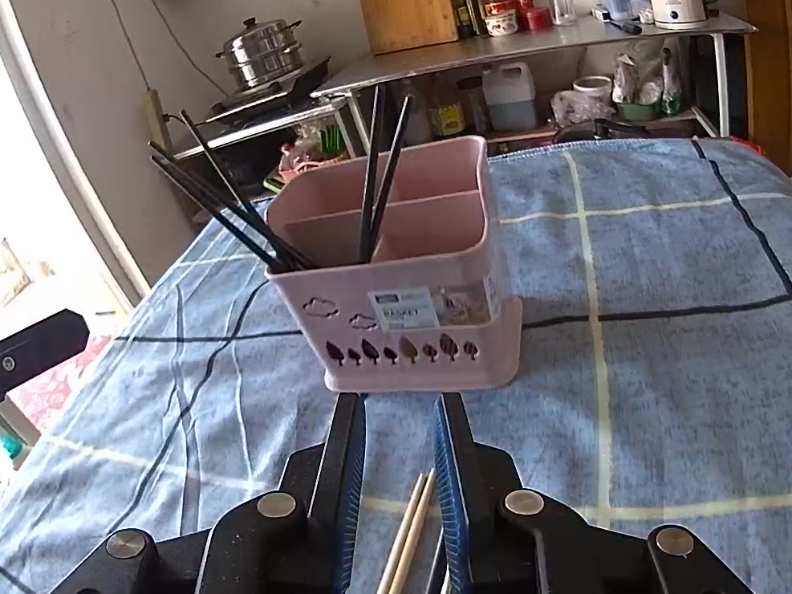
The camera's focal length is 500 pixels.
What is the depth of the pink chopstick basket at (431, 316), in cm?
32.9
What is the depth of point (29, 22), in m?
1.019
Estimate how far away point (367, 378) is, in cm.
35.7
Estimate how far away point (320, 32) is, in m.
1.628
